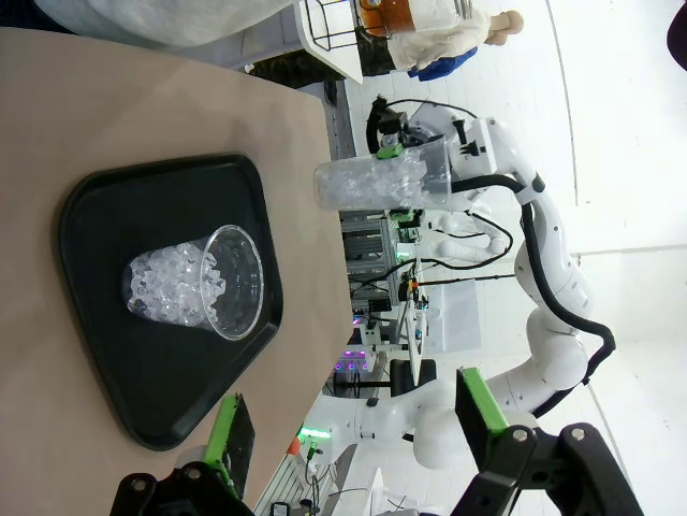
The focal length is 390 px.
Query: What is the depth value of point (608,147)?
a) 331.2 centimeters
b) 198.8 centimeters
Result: a)
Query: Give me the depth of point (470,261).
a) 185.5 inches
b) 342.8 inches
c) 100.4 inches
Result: c)
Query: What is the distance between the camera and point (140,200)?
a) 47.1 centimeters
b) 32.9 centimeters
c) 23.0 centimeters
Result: b)
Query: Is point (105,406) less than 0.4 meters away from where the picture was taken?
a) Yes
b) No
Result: a)
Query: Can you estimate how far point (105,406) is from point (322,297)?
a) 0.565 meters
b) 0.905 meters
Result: a)
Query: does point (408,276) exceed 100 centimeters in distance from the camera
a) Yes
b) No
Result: a)
